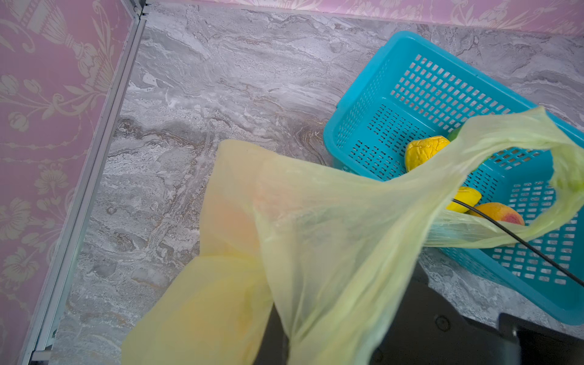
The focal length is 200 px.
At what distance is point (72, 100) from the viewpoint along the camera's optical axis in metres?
0.354

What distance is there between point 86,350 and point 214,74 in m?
0.439

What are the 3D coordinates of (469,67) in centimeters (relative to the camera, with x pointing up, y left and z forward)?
(16.7, -28.6, 32.7)

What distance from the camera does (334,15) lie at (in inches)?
19.44

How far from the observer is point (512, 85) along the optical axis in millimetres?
472

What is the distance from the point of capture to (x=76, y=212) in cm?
31.1

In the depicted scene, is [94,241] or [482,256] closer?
[482,256]

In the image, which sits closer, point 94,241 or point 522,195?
point 94,241

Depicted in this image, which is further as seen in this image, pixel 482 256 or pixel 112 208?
pixel 112 208

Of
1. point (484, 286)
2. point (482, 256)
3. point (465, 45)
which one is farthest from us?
point (465, 45)

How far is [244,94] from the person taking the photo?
1.311 feet

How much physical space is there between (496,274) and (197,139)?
45.1 cm

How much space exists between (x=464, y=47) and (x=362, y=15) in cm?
25.9

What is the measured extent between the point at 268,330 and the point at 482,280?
422 mm

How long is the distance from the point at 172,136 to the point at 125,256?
0.190m

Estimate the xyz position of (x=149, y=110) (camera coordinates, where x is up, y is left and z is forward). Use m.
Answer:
(0.118, 0.255, 0.373)

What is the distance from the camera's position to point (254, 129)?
37.7 cm

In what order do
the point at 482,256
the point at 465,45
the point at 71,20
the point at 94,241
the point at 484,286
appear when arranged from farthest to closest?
1. the point at 465,45
2. the point at 71,20
3. the point at 484,286
4. the point at 94,241
5. the point at 482,256

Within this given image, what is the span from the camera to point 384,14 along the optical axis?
1.705 ft

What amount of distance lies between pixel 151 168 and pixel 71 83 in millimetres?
204

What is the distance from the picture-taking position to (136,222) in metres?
0.312

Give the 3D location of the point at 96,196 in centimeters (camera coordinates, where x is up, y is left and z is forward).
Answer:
(-2.5, 30.2, 31.9)

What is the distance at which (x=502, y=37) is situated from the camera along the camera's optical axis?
520 millimetres
